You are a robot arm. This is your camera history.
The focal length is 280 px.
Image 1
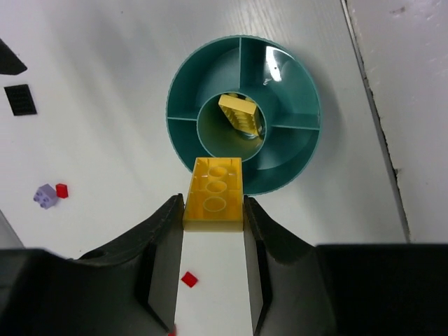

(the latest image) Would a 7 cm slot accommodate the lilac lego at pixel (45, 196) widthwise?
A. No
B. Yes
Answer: B
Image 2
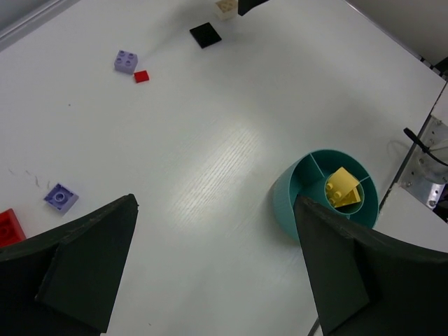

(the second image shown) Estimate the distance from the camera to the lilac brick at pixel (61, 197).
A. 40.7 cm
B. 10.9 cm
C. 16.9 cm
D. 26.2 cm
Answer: A
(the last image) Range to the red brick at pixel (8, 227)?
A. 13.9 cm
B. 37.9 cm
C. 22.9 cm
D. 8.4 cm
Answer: B
